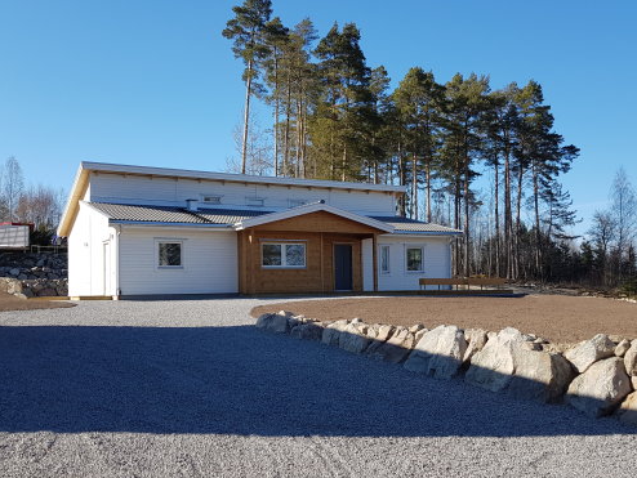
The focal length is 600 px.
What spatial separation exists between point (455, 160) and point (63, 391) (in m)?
35.4

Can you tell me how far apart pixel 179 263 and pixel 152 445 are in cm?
1770

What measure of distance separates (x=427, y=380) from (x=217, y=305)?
33.0ft

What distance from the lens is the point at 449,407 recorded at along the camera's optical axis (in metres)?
5.43

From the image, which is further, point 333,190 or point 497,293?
point 333,190

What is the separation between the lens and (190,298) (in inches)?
784

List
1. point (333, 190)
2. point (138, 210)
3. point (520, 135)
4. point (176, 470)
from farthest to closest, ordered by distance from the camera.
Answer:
point (520, 135) > point (333, 190) > point (138, 210) > point (176, 470)

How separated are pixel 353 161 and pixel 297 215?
630 inches

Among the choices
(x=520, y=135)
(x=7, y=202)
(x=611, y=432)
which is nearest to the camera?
(x=611, y=432)

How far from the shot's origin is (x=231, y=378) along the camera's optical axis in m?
6.51

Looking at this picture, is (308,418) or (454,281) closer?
(308,418)

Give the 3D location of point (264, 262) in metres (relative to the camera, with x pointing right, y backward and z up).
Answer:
(-1.97, -22.17, -0.86)

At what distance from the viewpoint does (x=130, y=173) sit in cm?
2329

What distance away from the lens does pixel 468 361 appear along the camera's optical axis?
6596mm

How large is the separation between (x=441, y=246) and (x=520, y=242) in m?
19.2

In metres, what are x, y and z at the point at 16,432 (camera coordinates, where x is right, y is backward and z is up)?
(-2.21, -4.35, -1.42)

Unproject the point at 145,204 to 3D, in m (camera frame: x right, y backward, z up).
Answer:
(-6.75, -23.67, 1.34)

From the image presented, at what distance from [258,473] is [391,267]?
871 inches

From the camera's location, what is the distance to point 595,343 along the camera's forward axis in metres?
5.77

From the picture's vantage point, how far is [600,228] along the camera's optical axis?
46055 millimetres

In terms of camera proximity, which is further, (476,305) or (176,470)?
(476,305)

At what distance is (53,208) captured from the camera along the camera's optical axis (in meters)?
67.7

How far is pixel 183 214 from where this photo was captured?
894 inches
